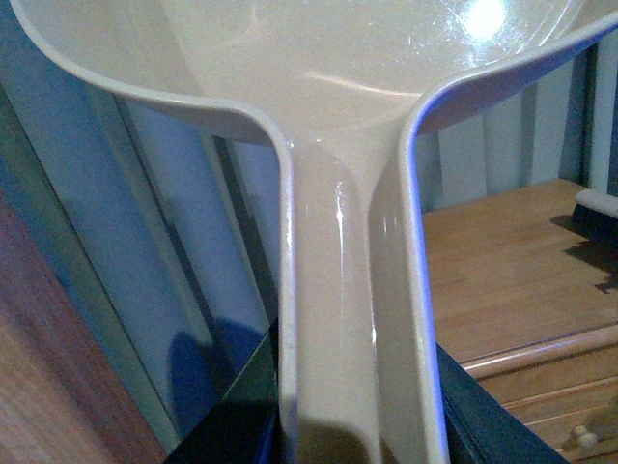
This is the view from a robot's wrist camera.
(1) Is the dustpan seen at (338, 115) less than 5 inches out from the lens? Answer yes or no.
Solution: No.
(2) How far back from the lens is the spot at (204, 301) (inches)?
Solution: 30.5 inches.
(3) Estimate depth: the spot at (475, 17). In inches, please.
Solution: 5.9 inches.
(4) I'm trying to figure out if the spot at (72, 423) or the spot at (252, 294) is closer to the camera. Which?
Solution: The spot at (72, 423).
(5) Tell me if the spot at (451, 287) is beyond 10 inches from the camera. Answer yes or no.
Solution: Yes.
